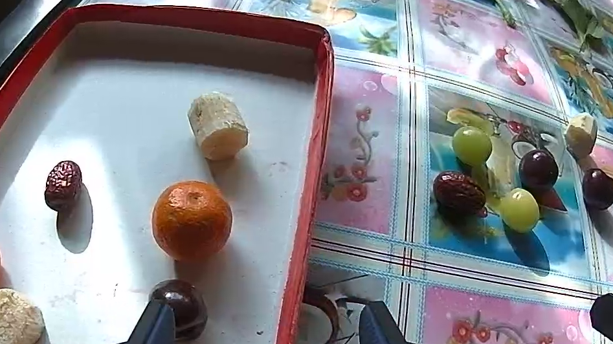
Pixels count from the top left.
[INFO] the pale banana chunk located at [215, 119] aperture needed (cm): 2.6
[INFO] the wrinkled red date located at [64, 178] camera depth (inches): 7.5
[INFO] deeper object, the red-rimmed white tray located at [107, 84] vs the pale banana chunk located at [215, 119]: red-rimmed white tray
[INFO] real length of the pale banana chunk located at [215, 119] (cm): 3.8
